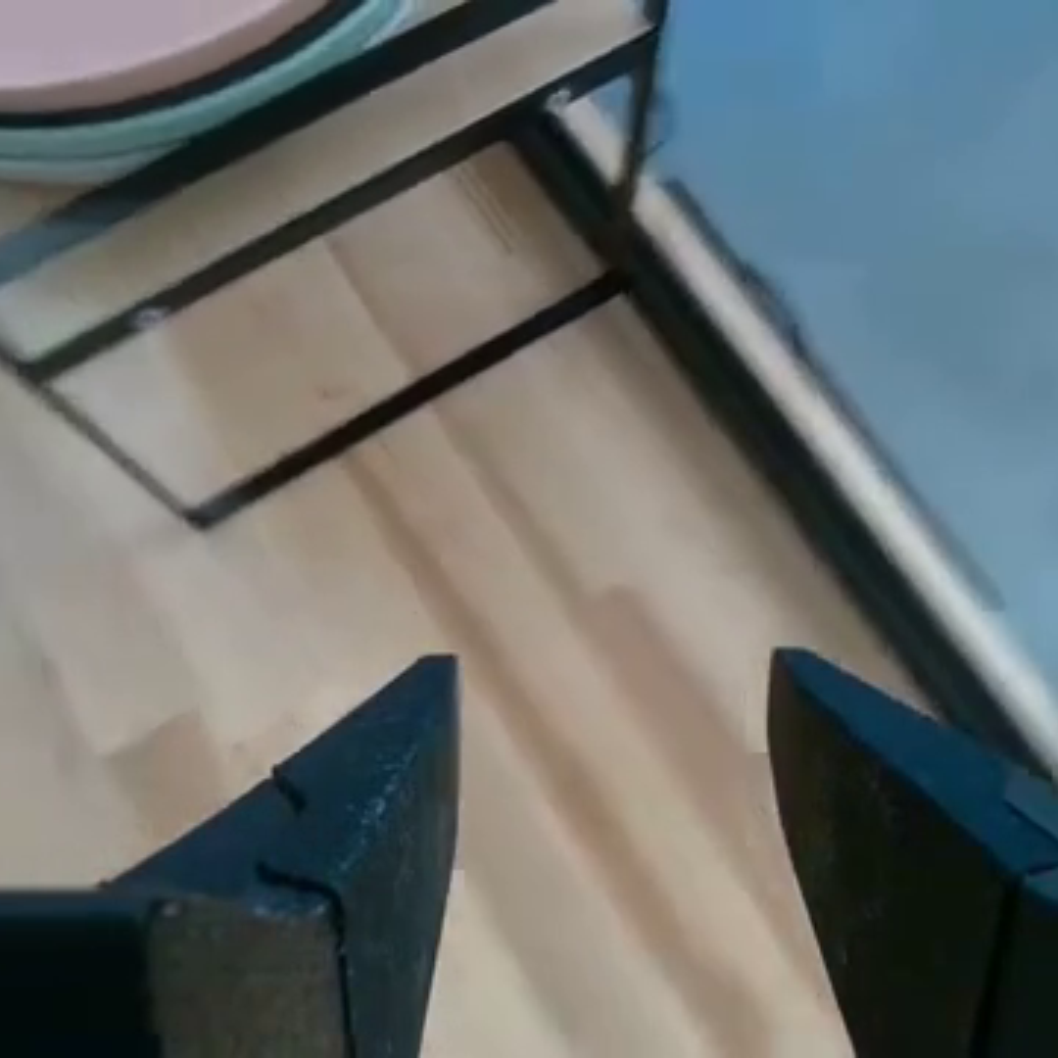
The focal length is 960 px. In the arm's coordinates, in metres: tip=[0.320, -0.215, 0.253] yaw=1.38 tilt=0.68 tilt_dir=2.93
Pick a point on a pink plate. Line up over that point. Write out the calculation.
Pink plate: pixel (13, 57)
Spot straight below the gripper: (550, 802)
Error right in the image ≈ -0.124 m
Error up in the image ≈ 0.148 m
Image right, in the arm's axes = (cos(yaw), sin(yaw)) = (cos(1.38), sin(1.38)) = (0.190, 0.982)
Image up, in the arm's axes = (-sin(yaw), cos(yaw)) = (-0.982, 0.190)
Move = error right × image right + error up × image up = -0.124 × (0.190, 0.982) + 0.148 × (-0.982, 0.190) = (-0.169, -0.094) m
New position = tip + move = (0.320, -0.215) + (-0.169, -0.094) = (0.151, -0.309) m
Distance to move = √((-0.169)² + (-0.094)²) = 0.193 m
Lined up before the move (within 0.02 m)? 0.193 ≥ 0.02, so no
